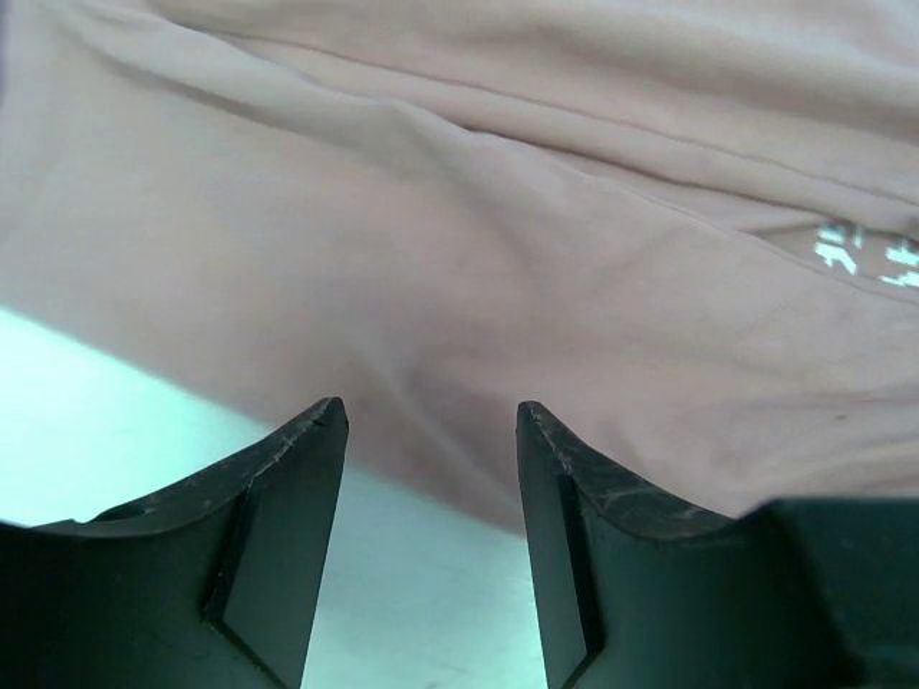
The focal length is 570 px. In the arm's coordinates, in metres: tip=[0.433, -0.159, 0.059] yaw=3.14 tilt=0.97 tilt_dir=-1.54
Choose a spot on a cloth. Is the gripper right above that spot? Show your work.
Cloth: at (626, 214)
Spot straight below the gripper: (439, 410)
Error right in the image ≈ 0.061 m
Error up in the image ≈ 0.062 m
Image right, in the arm's axes = (cos(yaw), sin(yaw)) = (cos(3.14), sin(3.14)) = (-1.000, 0.002)
Image up, in the arm's axes = (-sin(yaw), cos(yaw)) = (-0.002, -1.000)
Move = error right × image right + error up × image up = 0.061 × (-1.000, 0.002) + 0.062 × (-0.002, -1.000) = (-0.061, -0.062) m
New position = tip + move = (0.433, -0.159) + (-0.061, -0.062) = (0.372, -0.221) m
Distance to move = √((-0.061)² + (-0.062)²) = 0.087 m
Lined up (within 0.02 m)? 0.087 ≥ 0.02, so no
